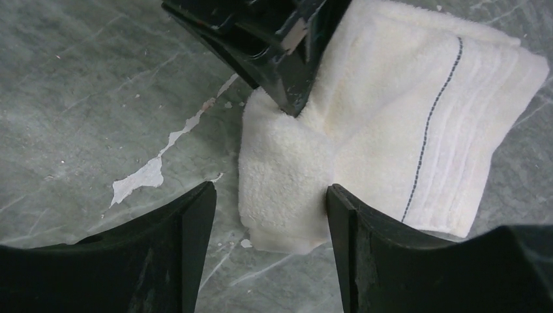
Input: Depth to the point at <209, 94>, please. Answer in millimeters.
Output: 175
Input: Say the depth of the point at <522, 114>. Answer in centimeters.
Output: 26.1
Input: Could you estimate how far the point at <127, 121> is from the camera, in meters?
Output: 0.164
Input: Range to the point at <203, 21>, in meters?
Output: 0.086
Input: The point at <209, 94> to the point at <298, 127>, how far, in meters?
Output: 0.060
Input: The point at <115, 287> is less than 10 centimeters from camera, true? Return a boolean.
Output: true
